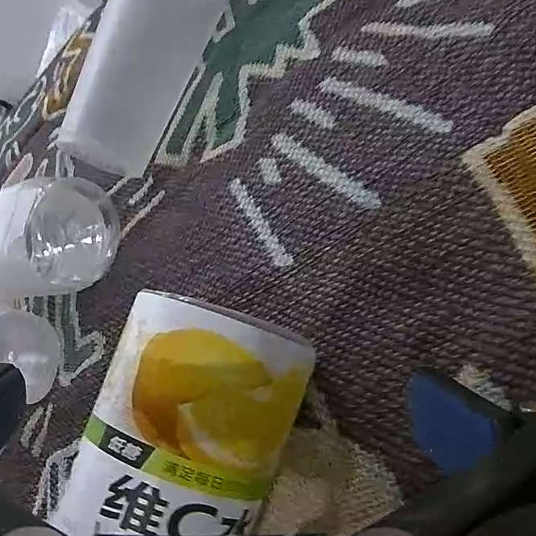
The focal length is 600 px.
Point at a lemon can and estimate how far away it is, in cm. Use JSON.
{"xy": [190, 423], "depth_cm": 15.9}
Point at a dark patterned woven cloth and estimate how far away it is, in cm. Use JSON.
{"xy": [507, 121], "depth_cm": 18.3}
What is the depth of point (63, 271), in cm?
31.5
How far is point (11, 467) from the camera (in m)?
0.313
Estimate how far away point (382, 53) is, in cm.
24.5
